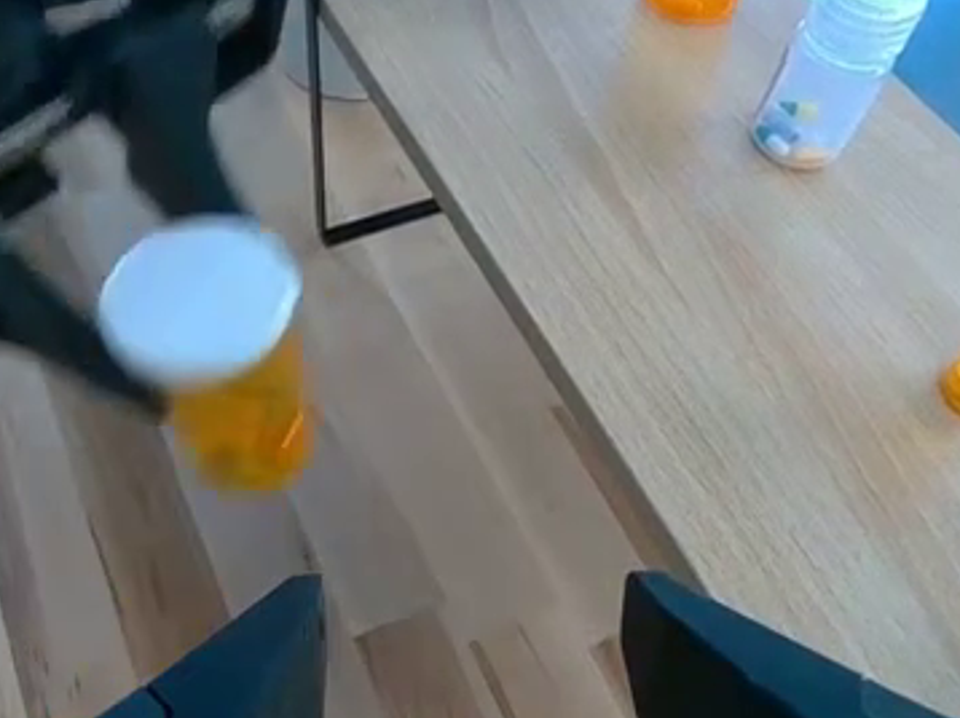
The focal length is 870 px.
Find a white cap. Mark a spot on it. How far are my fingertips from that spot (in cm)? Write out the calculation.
Where the fingertips would meet: at (485, 609), depth ≈ 10.9 cm
White cap: at (202, 288), depth ≈ 21.1 cm
Ahead = object depth - fingertip depth = 21.1 - 10.9 = 10.2 cm
Right of the fingertips ≈ -5.9 cm
Down from the fingertips ≈ -6.1 cm
Distance = √(ahead² + right² + down²) = √(10.2² + (-5.9)² + (-6.1)²) = 13.3 cm
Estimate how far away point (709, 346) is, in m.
0.271
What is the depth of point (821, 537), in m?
0.241
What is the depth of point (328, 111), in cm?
52.9
